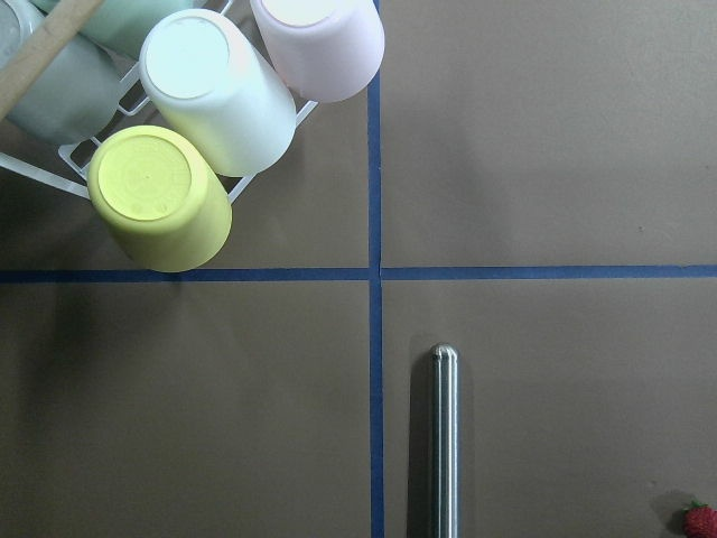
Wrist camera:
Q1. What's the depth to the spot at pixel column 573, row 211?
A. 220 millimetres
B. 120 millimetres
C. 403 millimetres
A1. C. 403 millimetres

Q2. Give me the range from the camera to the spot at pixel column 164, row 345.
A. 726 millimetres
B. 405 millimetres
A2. B. 405 millimetres

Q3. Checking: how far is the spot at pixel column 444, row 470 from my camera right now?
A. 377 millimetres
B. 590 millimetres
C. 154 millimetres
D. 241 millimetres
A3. A. 377 millimetres

